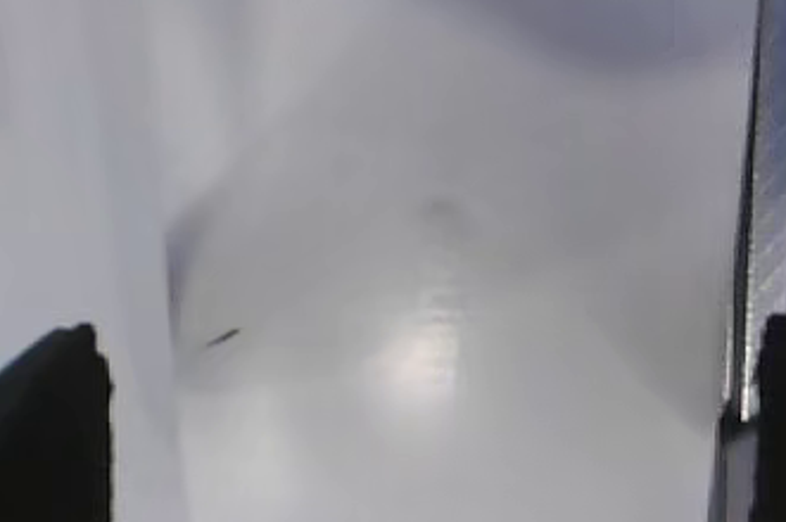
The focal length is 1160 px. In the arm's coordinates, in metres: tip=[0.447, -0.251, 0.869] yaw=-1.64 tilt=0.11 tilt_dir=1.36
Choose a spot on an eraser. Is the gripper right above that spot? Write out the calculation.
Eraser: at (457, 172)
Where the gripper would land: (433, 348)
Error right in the image ~ 0.003 m
Error up in the image ~ 0.021 m
Image right, in the arm's axes = (cos(yaw), sin(yaw)) = (cos(-1.64), sin(-1.64)) = (-0.069, -0.998)
Image up, in the arm's axes = (-sin(yaw), cos(yaw)) = (0.998, -0.069)
Move = error right * image right + error up * image up = 0.003 * (-0.069, -0.998) + 0.021 * (0.998, -0.069) = (0.021, -0.004) m
New position = tip + move = (0.447, -0.251) + (0.021, -0.004) = (0.468, -0.255) m
Distance to move = sqrt(0.021**2 + (-0.004)**2) = 0.021 m
Lined up (within 0.02 m)? 0.021 >= 0.02, so no
